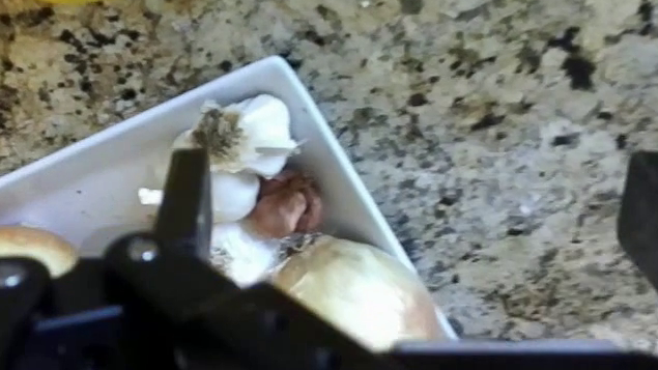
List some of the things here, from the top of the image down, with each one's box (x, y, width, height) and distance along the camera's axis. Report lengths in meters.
white garlic bulb: [174, 94, 123, 84]; 0.328 m
yellow onion: [269, 235, 178, 116]; 0.361 m

